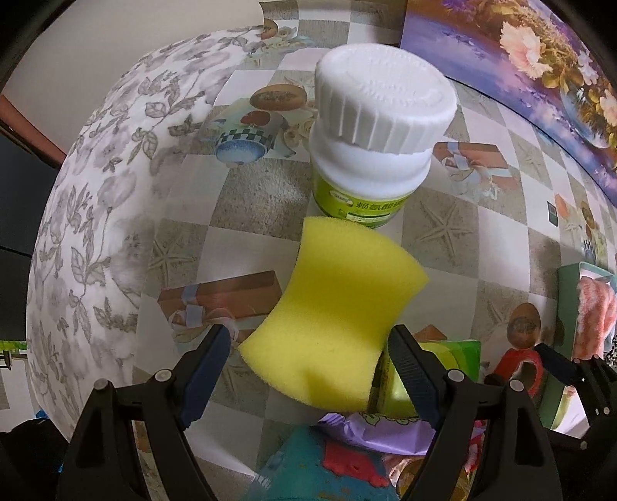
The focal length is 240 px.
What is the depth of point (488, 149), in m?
0.158
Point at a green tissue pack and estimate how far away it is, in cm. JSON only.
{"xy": [459, 351], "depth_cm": 11.3}
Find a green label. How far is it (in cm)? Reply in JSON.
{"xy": [363, 207], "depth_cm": 10.7}
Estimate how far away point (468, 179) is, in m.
0.155
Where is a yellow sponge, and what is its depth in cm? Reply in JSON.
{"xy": [336, 316], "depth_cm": 11.5}
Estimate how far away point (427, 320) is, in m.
0.140
